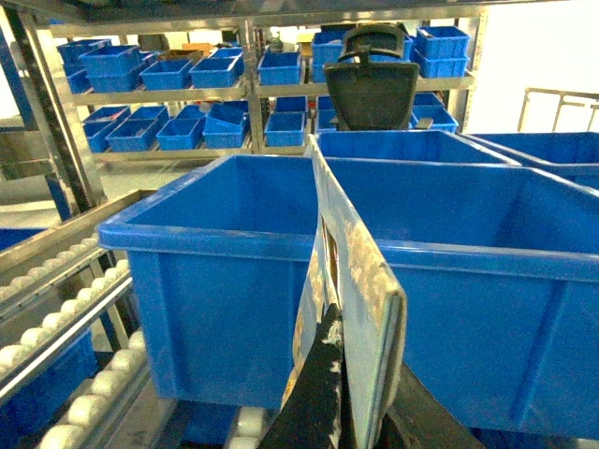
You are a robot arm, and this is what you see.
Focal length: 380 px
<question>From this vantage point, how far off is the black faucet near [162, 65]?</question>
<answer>no black faucet visible</answer>
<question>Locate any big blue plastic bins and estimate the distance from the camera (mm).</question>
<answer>[226, 271], 278mm</answer>
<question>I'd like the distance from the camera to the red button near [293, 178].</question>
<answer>not in the image</answer>
